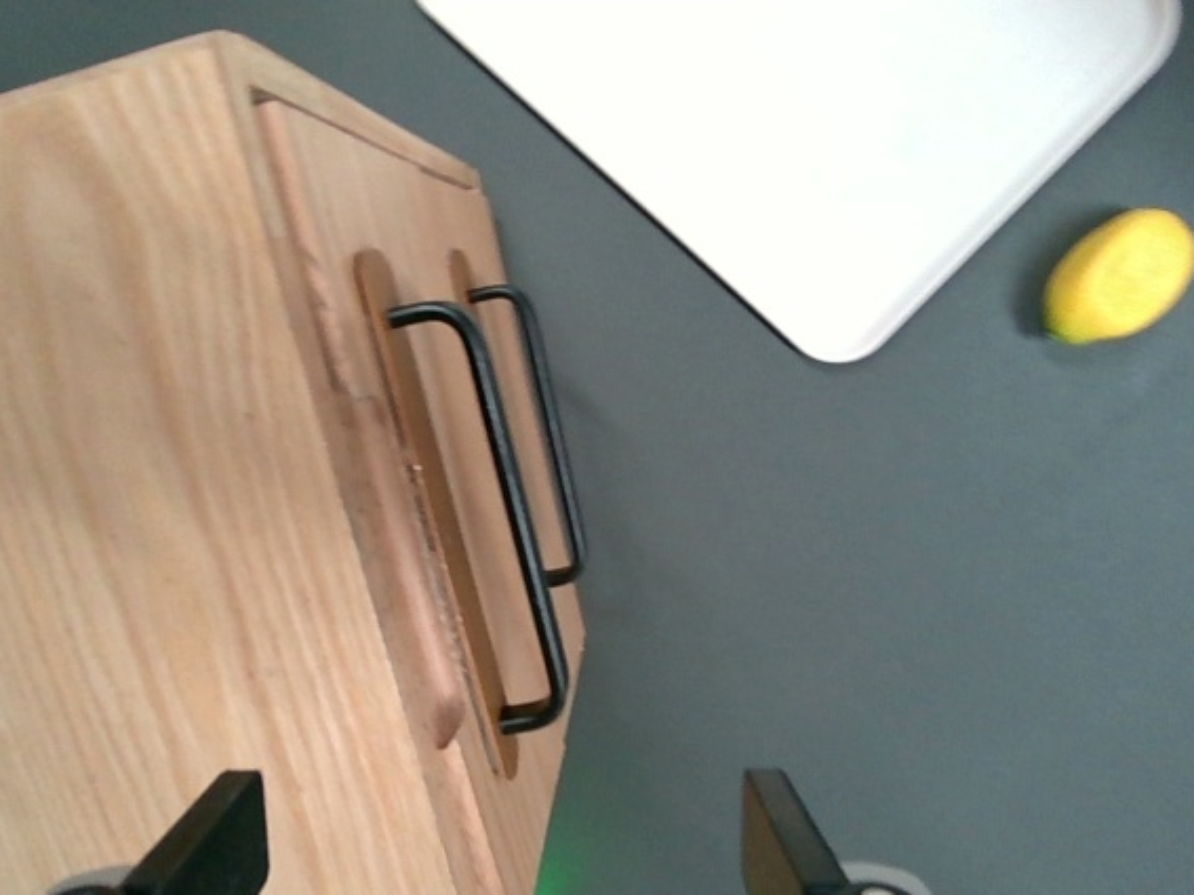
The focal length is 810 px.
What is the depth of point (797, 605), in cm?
58.0
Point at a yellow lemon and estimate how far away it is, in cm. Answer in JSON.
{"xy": [1129, 272], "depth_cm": 45.2}
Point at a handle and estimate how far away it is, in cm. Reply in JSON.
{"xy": [525, 717], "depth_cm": 31.5}
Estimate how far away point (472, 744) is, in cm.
29.3
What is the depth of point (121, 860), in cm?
29.2
